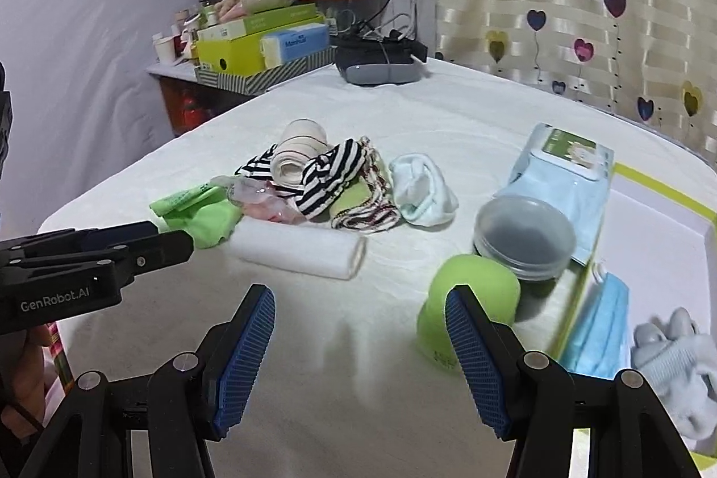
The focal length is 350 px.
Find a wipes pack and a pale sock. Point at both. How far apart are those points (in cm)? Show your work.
Wipes pack: pixel (570, 164), depth ≈ 23.8 cm
Pale sock: pixel (425, 190), depth ≈ 27.3 cm
Offset in the image plane ≈ 11.6 cm
Depth offset = 27.3 - 23.8 = 3.5 cm
Total distance = √(offset in the image plane² + depth offset²) = √(11.6² + 3.5²) = 12.1 cm
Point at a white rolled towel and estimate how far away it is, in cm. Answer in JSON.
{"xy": [303, 249], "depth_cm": 25.4}
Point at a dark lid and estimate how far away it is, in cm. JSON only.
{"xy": [524, 238], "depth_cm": 19.9}
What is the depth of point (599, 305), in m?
0.173
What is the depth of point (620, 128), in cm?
43.1
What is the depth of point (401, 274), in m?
0.256
